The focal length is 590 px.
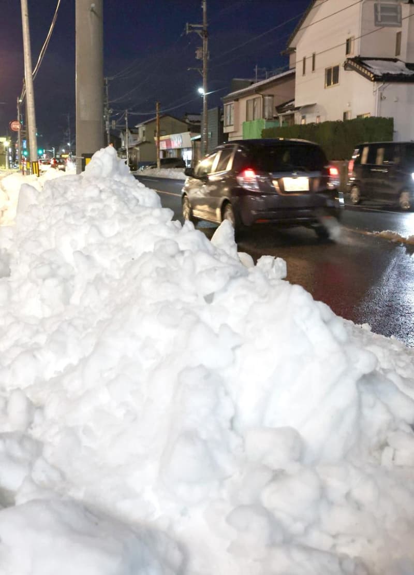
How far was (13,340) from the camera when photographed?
3912mm

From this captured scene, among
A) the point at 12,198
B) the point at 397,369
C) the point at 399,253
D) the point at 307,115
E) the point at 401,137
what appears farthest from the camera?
the point at 307,115

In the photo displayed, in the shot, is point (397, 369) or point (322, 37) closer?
point (397, 369)

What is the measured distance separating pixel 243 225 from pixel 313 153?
1764 millimetres

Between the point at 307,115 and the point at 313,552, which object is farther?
the point at 307,115

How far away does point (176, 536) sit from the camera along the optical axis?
7.59ft

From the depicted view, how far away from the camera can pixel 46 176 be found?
46.8 feet

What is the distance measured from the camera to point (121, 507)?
2.46m

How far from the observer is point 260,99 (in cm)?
4809

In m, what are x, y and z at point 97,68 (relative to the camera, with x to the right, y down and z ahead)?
(-1.90, -3.78, 10.16)

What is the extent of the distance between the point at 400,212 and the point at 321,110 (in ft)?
74.2

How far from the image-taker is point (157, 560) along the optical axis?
2119 mm

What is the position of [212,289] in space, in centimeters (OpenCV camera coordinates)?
(3, 1, 326)

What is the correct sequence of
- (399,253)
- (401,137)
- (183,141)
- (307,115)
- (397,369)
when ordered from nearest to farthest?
(397,369), (399,253), (401,137), (307,115), (183,141)

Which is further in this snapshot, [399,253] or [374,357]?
[399,253]

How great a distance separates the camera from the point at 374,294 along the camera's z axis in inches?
275

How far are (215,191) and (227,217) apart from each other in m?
0.72

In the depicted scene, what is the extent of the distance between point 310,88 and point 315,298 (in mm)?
34603

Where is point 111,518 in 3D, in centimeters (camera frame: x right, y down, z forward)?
(-39, 93, 238)

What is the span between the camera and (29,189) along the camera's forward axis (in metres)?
5.89

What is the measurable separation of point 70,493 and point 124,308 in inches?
45.2

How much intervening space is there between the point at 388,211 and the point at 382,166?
5.15 ft

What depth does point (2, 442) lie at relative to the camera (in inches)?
106
